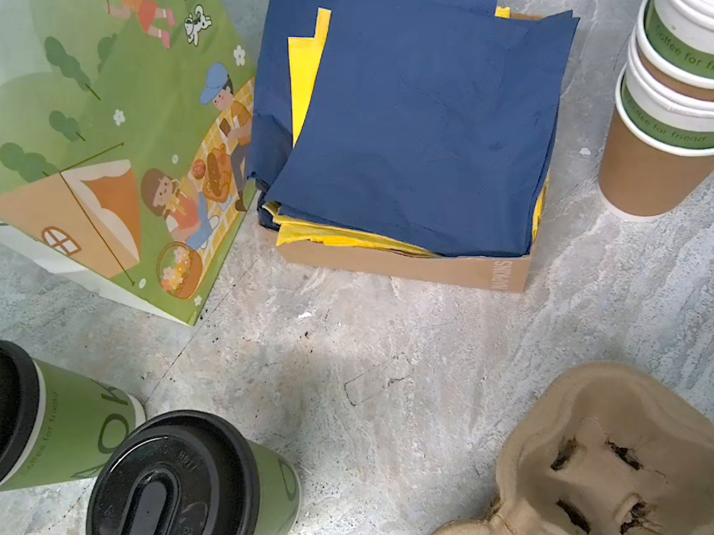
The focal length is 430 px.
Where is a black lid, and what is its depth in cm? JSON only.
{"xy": [172, 511], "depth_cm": 19.9}
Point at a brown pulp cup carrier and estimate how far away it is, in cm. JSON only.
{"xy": [623, 480], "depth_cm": 25.2}
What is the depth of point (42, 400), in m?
0.246
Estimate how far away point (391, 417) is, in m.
0.321
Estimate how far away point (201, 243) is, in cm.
36.2
